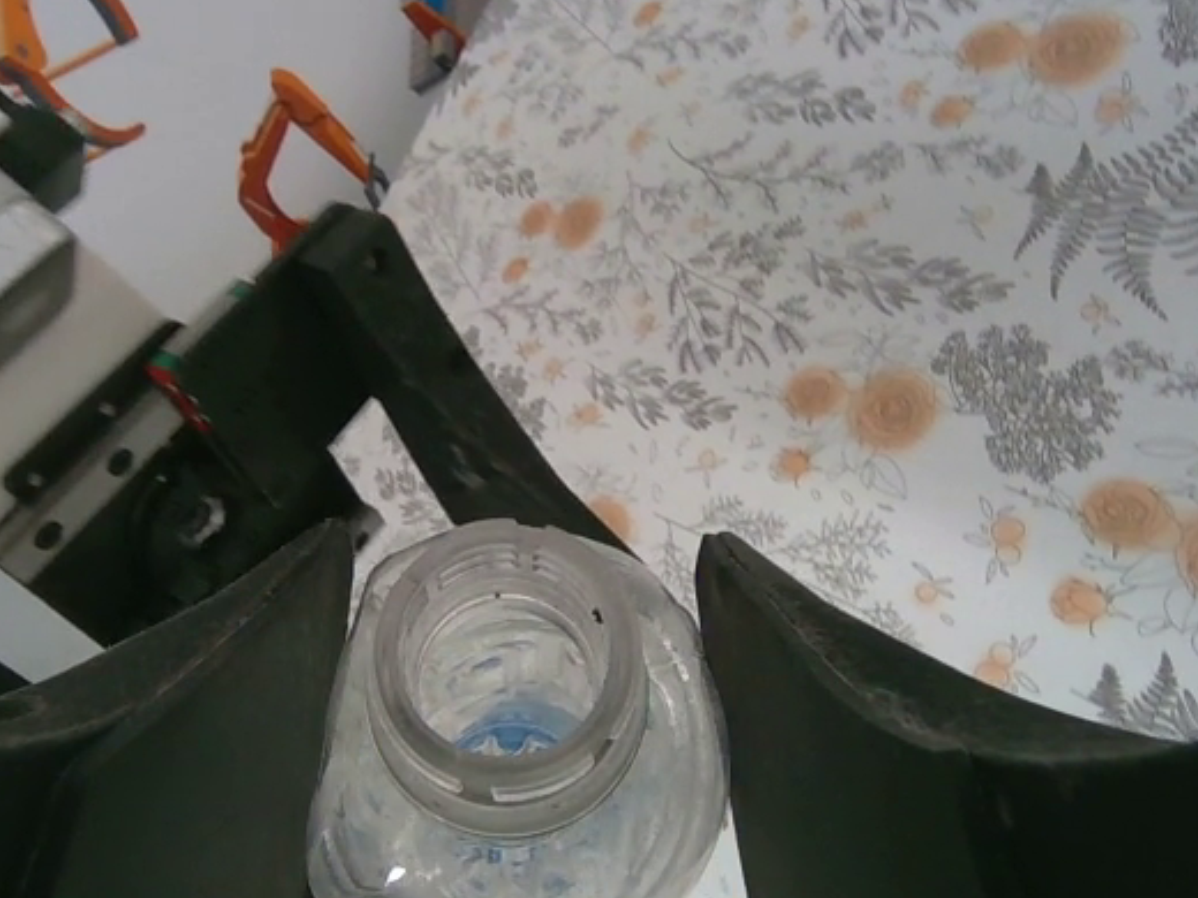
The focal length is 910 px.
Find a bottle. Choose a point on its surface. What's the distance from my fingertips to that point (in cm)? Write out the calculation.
Where the fingertips would meet: at (523, 548), depth ≈ 14.9 cm
Bottle: at (521, 797), depth ≈ 11.7 cm
Forward = object depth - fingertip depth = 11.7 - 14.9 = -3.2 cm
Right of the fingertips ≈ 0.0 cm
Down from the fingertips ≈ 2.8 cm
Distance = sqrt(forward^2 + right^2 + down^2) = sqrt((-3.2)^2 + 0.0^2 + 2.8^2) = 4.3 cm
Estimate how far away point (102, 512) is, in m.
0.191
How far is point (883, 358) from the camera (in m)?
0.441
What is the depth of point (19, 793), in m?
0.055
